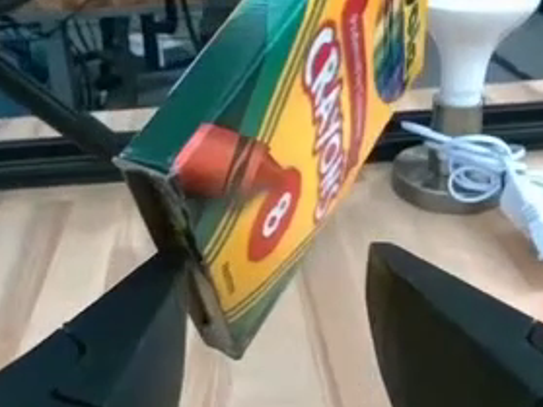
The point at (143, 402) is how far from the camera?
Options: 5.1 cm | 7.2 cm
7.2 cm
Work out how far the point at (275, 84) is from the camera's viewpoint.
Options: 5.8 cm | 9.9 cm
9.9 cm
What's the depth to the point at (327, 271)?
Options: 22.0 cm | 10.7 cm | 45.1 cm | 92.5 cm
45.1 cm
